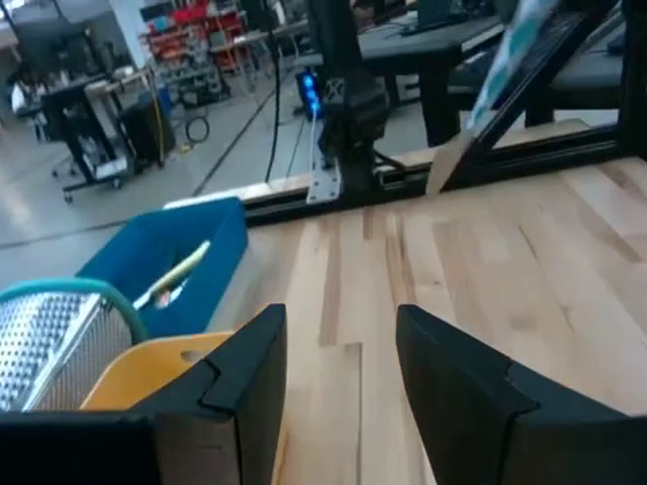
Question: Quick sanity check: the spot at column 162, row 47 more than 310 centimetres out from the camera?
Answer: Yes.

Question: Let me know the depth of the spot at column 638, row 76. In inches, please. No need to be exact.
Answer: Approx. 21 inches.

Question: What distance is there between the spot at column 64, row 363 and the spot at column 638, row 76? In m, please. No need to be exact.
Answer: Approx. 0.69 metres.

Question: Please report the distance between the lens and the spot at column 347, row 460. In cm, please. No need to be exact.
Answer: Approx. 31 centimetres.

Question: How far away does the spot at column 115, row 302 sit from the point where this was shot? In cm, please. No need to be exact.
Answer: Approx. 40 centimetres.

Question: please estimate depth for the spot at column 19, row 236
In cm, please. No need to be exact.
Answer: Approx. 338 centimetres.

